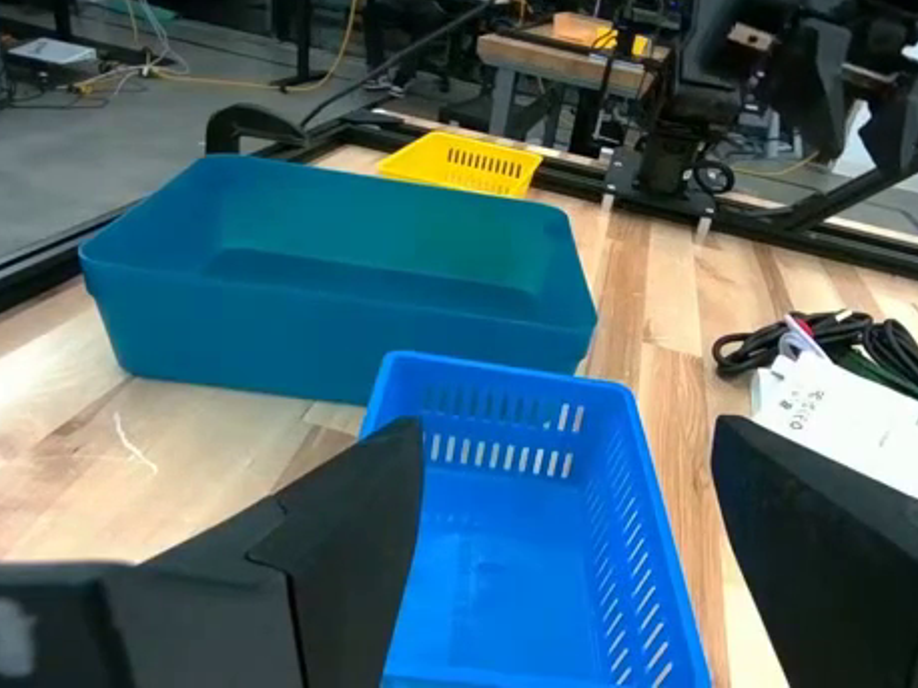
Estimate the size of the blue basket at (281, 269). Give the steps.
Actual span: about 25.6 cm
Edges: (80, 252), (593, 318)
Apparent span = sqrt((593 - 80)^2 + (318 - 252)^2) = 517 px
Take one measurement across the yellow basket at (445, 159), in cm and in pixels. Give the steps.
Actual span: about 12.8 cm
Edges: (400, 152), (532, 174)
Apparent span = sqrt((532 - 400)^2 + (174 - 152)^2) = 134 px
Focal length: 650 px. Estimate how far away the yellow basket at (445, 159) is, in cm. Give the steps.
Depth = focal length * actual span / apparent span = 650 * 12.8 / 134 = 62.1 cm
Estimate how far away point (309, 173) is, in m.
0.457
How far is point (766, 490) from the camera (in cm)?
8.8
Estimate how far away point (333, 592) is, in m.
0.067
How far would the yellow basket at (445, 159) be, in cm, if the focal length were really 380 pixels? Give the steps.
Depth = focal length * actual span / apparent span = 380 * 12.8 / 134 = 36.3 cm
